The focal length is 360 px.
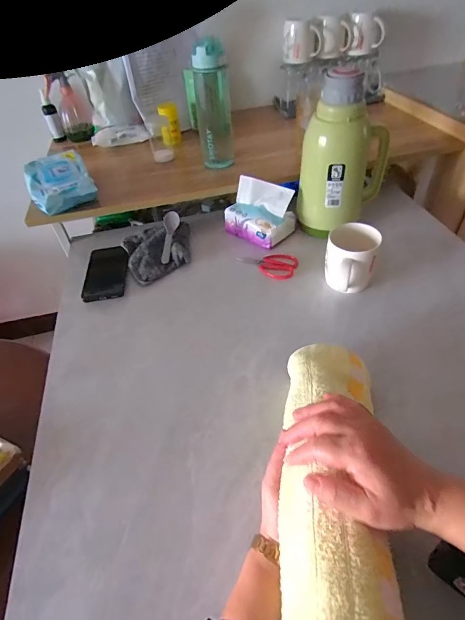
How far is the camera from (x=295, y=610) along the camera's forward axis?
0.895 feet

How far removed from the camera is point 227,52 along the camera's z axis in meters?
1.06

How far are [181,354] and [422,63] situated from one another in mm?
1208

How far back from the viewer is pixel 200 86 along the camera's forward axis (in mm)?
709

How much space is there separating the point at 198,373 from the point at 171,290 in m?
0.19

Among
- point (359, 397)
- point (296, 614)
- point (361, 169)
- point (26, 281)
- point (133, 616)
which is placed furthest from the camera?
point (26, 281)

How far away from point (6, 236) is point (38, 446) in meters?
1.16

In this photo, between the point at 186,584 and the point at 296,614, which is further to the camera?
the point at 186,584

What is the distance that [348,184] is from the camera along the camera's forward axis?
0.67 meters

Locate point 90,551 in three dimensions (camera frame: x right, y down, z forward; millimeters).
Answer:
(-151, 257, 386)

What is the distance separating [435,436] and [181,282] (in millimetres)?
469

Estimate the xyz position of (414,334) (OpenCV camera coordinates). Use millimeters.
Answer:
(276, 37, 551)

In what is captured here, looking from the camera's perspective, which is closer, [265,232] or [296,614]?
[296,614]

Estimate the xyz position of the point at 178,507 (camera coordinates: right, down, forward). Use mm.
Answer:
(-62, 225, 414)

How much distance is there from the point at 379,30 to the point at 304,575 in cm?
113.0

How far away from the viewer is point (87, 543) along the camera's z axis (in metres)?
0.39

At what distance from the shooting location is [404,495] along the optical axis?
0.29 meters

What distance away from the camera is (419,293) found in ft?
2.02

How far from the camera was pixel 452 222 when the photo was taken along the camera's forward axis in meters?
0.89

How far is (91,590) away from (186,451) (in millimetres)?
164

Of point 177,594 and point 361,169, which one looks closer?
point 177,594

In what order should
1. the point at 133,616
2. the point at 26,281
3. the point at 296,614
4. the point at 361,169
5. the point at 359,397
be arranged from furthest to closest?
1. the point at 26,281
2. the point at 361,169
3. the point at 359,397
4. the point at 133,616
5. the point at 296,614

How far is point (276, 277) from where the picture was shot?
67.0 centimetres
